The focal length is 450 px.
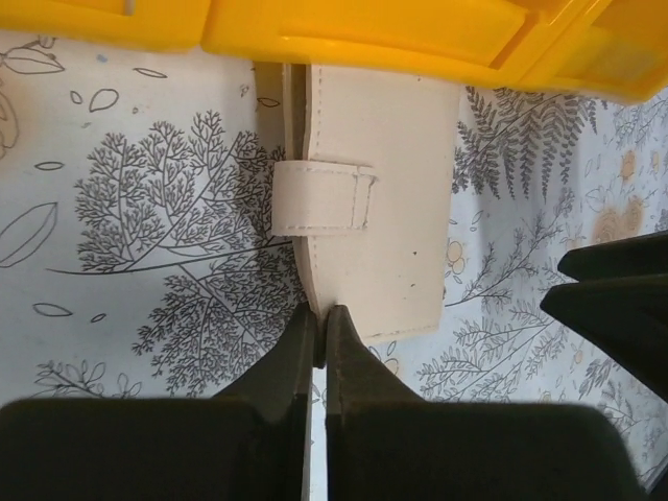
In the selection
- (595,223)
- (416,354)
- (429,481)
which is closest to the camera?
(429,481)

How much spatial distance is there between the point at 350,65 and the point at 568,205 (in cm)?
18.8

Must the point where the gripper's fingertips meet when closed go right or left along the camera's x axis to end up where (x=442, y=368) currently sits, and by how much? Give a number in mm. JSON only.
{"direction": "right", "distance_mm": 54}

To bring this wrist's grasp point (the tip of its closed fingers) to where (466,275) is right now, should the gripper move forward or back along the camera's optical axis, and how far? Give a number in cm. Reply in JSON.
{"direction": "forward", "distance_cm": 6.3}

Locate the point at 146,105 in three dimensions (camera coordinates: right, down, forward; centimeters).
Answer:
(-5.2, -4.0, 12.4)

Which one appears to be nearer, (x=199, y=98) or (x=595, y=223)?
(x=199, y=98)

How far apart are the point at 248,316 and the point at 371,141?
0.230 feet

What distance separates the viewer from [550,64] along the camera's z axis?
0.17m

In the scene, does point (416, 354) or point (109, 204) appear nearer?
point (109, 204)

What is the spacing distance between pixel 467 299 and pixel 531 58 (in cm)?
10.7

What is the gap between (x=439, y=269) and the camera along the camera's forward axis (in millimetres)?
181

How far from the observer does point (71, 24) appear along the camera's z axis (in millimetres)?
88

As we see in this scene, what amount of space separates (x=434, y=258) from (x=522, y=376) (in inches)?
4.71

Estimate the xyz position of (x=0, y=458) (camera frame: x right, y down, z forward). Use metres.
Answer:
(-0.023, 0.014, 0.030)

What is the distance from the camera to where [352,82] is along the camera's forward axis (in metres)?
0.14

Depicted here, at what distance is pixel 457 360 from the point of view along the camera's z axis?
0.21 m

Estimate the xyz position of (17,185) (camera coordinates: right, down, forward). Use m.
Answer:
(-0.077, -0.016, 0.108)

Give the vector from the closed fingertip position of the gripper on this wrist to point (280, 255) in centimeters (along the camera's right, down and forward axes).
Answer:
(-1.5, -1.9, 0.4)

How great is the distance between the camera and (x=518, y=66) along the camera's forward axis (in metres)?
0.16

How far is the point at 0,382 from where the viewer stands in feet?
0.36

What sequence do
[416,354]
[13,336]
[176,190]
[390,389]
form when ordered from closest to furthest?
[390,389]
[13,336]
[176,190]
[416,354]

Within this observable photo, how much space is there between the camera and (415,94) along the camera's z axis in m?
0.16

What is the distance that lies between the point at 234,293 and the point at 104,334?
39mm

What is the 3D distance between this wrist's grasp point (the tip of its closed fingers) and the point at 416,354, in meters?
0.07

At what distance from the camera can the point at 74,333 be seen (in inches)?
4.67

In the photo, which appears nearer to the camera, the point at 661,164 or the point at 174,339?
the point at 174,339

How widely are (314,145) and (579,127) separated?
0.20m
